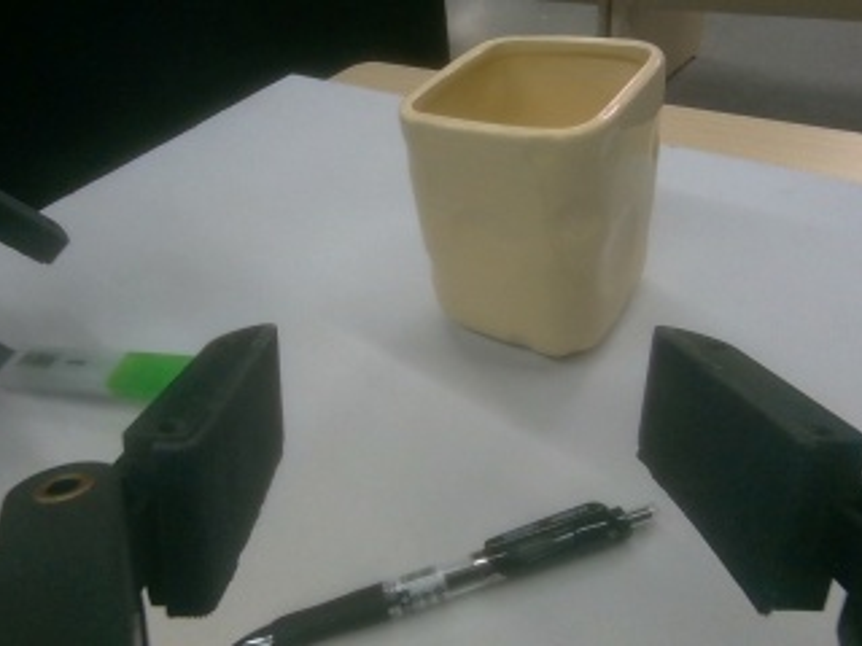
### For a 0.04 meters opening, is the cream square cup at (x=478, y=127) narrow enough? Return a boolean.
false

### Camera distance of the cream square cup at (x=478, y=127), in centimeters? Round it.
It's about 20 centimeters away.

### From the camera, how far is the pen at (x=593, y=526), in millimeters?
The depth is 194 millimeters.

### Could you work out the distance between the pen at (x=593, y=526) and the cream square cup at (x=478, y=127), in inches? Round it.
Looks like 5 inches.

